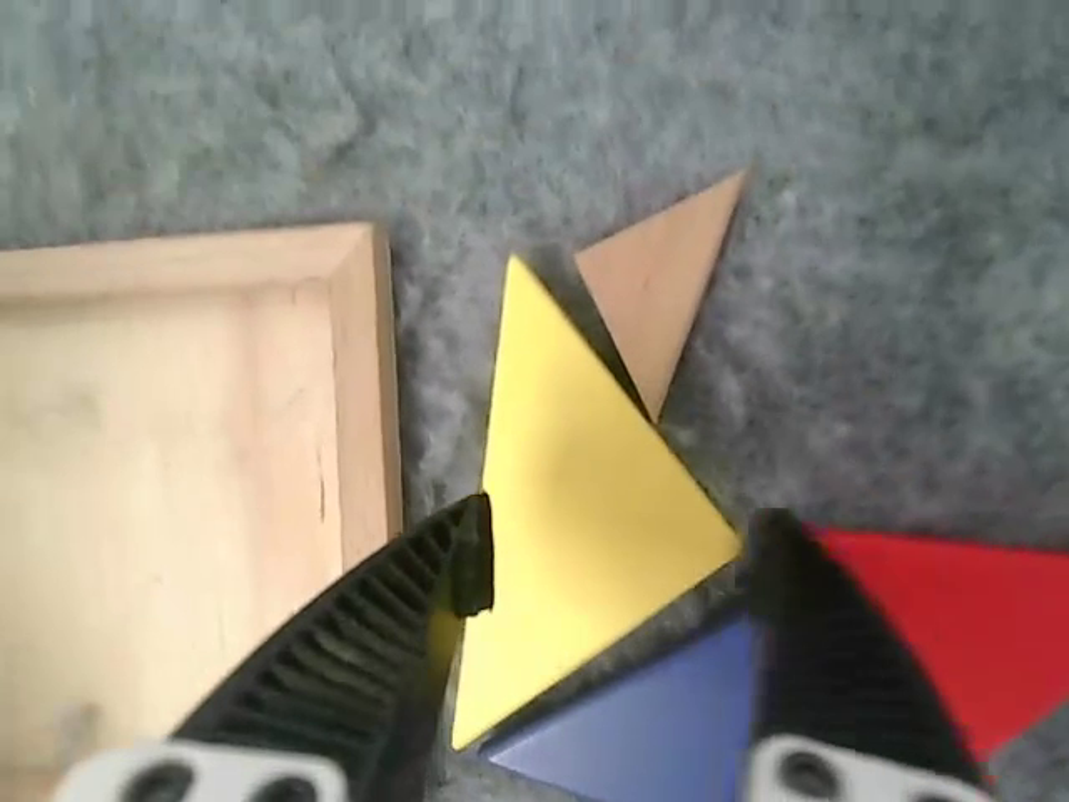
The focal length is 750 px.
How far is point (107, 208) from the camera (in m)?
0.165
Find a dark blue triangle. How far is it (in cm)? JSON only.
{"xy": [653, 727], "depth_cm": 14.1}
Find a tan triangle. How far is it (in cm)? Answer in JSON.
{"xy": [660, 284], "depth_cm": 13.9}
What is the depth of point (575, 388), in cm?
14.3
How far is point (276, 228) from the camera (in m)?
0.159
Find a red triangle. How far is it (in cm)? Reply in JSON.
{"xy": [936, 629], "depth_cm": 13.3}
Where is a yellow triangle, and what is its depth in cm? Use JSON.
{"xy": [577, 485], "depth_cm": 14.3}
